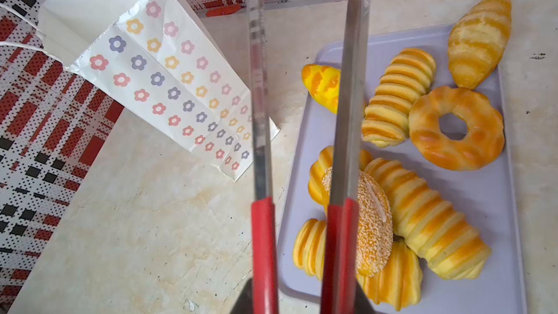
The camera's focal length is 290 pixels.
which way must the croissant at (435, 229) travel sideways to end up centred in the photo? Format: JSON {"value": "left"}
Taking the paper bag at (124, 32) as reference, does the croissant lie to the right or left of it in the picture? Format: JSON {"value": "right"}
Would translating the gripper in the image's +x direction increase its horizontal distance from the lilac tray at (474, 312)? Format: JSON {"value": false}
